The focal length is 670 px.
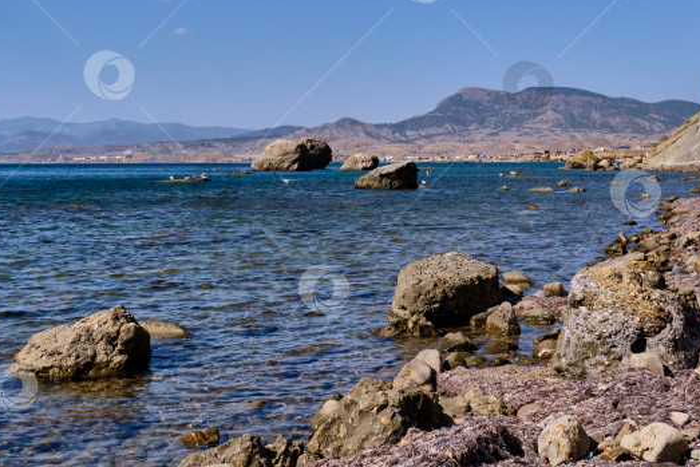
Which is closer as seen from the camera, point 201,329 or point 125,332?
point 125,332

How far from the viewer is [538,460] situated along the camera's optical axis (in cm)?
707

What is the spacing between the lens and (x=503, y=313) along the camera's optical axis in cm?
1454

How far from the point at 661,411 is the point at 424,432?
2903 millimetres

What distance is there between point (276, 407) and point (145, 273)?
45.1 feet

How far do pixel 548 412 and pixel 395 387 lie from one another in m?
2.08

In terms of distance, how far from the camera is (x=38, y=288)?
20.2 m

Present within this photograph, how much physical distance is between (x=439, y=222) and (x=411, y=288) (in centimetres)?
2294

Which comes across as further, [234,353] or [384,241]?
[384,241]

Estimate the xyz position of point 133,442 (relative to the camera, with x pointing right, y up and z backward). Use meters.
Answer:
(-2.81, -2.72, -9.16)

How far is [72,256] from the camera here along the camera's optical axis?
27.1 metres

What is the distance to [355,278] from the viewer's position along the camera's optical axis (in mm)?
20975

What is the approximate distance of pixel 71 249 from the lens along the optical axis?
2913 cm

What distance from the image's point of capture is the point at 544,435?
729 centimetres

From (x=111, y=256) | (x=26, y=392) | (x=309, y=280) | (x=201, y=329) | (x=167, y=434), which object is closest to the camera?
(x=167, y=434)

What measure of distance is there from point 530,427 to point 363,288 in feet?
38.2

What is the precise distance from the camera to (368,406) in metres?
8.00

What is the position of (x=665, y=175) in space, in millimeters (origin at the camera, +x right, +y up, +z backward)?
(34597, 6288, -71215)

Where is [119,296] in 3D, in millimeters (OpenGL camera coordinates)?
(-6208, -1688, -18884)

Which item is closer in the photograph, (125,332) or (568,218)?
(125,332)

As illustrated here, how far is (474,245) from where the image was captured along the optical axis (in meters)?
27.8

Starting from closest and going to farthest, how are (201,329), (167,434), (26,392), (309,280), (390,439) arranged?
(390,439), (167,434), (26,392), (201,329), (309,280)

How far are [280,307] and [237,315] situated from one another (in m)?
1.25
